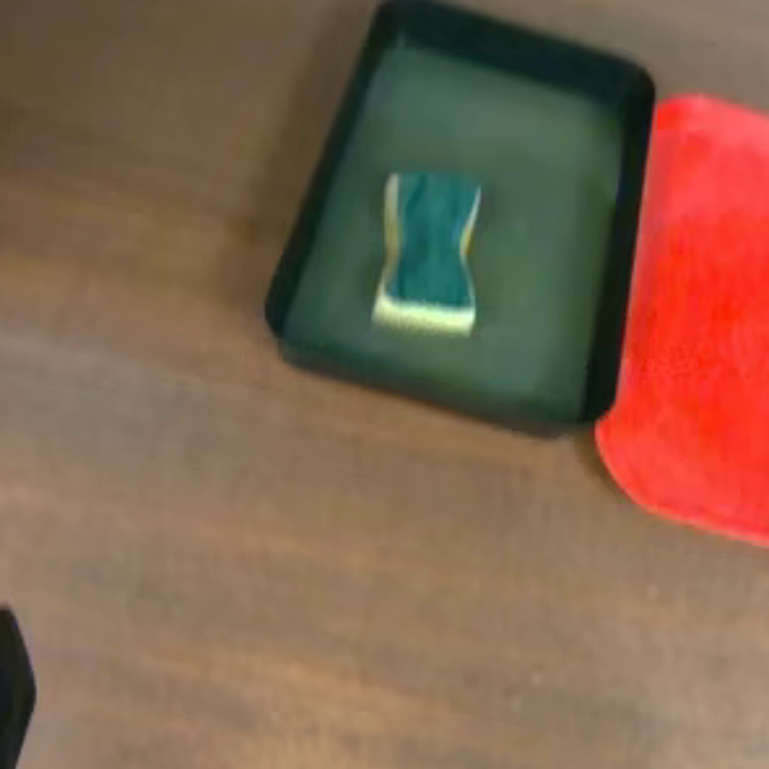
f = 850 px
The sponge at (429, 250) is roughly 4.5 centimetres across.
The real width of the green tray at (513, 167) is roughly 19.4 centimetres.
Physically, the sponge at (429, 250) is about 9.3 centimetres in length.
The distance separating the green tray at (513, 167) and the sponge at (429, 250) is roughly 10.8 centimetres.
